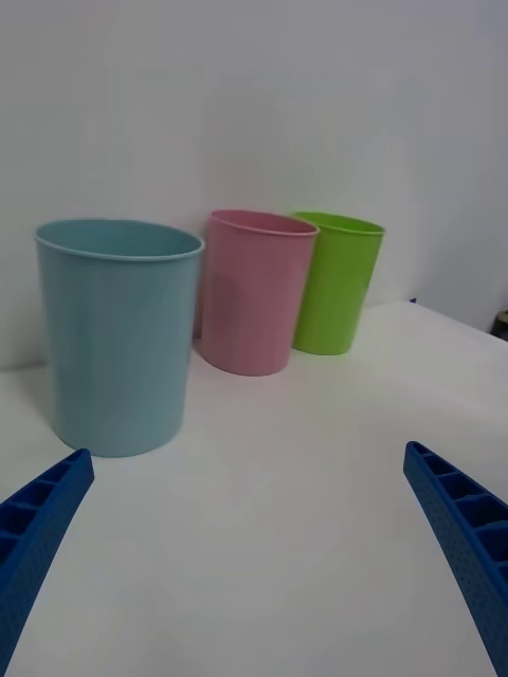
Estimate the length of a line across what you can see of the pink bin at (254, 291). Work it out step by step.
Actual size ~ 26.3 cm
Endpoints: (228, 371), (266, 213)
Size in the image = sqrt((266 - 228)**2 + (371 - 213)**2) = 163 px
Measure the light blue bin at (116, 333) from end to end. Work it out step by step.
Actual size ~ 26.3 cm
Endpoints: (119, 220), (119, 457)
Size in the image = 457 - 220 = 237 px
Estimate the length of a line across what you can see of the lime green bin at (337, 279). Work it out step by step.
Actual size ~ 26.1 cm
Endpoints: (337, 215), (337, 354)
Size in the image = 354 - 215 = 139 px
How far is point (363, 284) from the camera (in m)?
0.682
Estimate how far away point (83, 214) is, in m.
0.532
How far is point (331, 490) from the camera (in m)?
0.426
